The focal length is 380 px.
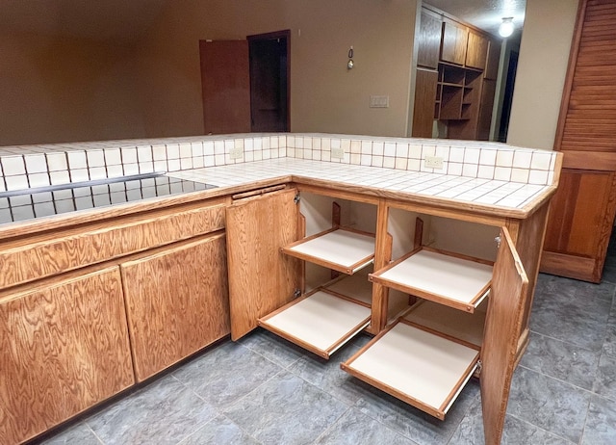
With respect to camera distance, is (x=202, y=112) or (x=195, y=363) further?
(x=202, y=112)

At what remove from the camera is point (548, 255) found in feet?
8.98

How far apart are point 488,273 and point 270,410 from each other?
106 cm

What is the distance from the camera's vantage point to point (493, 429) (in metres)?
1.04

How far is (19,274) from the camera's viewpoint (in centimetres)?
113

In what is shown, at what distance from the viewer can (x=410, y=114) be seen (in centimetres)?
342

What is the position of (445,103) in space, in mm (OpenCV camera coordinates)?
(1810, -1568, 5051)

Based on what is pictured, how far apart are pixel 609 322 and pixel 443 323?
105 centimetres

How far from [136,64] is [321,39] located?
10.4 ft

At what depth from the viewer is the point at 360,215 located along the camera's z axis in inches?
90.0

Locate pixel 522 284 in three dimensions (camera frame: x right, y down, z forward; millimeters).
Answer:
(489, 142, 875)

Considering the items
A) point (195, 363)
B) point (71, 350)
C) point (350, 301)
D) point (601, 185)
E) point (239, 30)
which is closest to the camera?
point (71, 350)

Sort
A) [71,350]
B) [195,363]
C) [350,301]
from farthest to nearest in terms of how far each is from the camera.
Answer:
[350,301] > [195,363] > [71,350]

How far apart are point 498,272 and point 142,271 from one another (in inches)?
50.0

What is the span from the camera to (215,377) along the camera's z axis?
1658 millimetres

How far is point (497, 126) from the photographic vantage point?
5926 mm

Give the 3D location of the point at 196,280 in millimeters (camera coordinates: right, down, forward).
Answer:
(-474, 249, 1634)

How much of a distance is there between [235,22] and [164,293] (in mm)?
3726

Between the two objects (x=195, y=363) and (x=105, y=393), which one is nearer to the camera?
(x=105, y=393)

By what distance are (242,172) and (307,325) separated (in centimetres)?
84

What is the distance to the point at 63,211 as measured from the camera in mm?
1246

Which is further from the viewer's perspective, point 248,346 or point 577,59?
point 577,59

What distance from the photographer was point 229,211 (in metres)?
1.59
